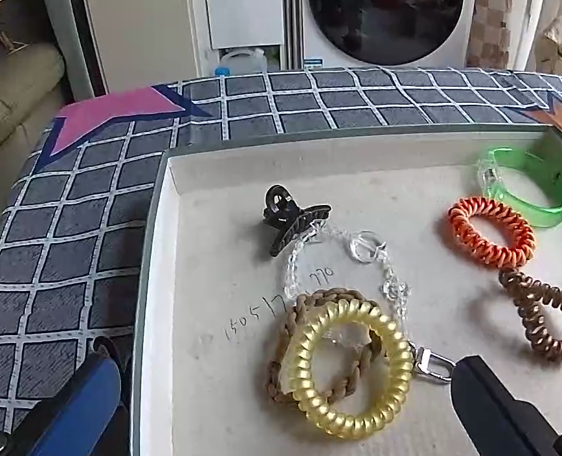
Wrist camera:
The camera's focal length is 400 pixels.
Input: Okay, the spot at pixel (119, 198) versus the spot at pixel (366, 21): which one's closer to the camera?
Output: That's the spot at pixel (119, 198).
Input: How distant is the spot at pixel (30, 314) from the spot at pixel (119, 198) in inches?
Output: Roughly 4.1 in in a straight line.
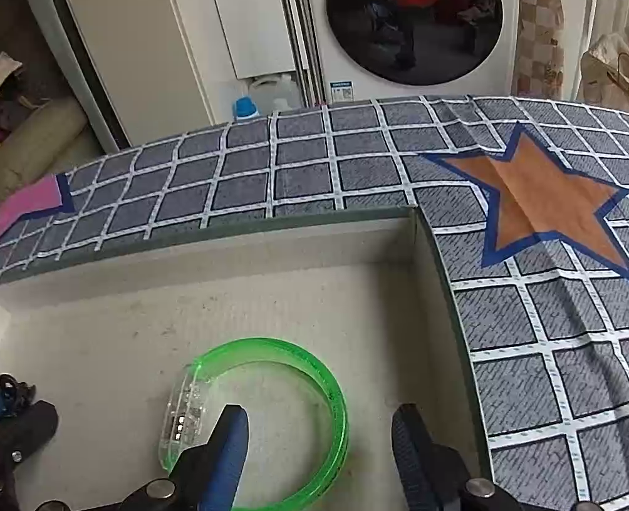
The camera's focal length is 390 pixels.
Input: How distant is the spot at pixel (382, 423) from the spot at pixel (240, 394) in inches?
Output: Roughly 2.4 in in a straight line.
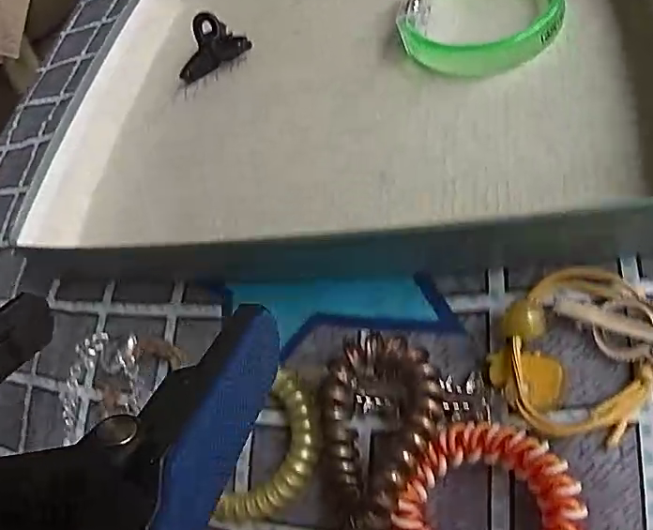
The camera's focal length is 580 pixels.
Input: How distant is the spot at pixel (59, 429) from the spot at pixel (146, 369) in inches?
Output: Roughly 2.3 in in a straight line.
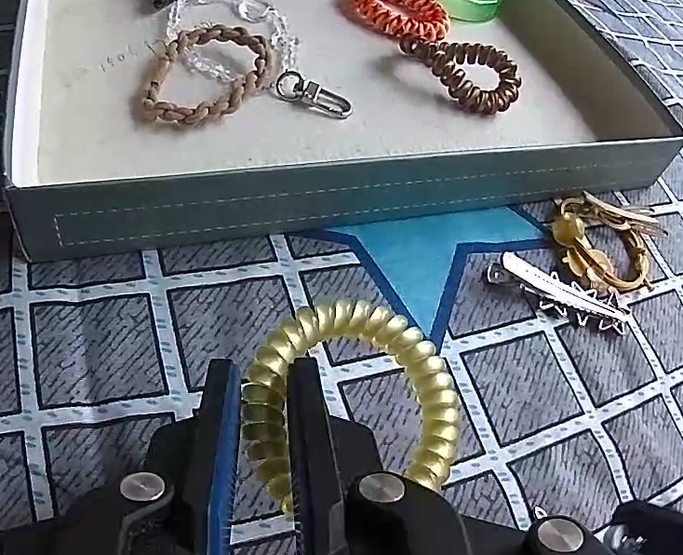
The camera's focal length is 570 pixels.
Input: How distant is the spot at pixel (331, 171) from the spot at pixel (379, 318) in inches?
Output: Roughly 2.2 in in a straight line.
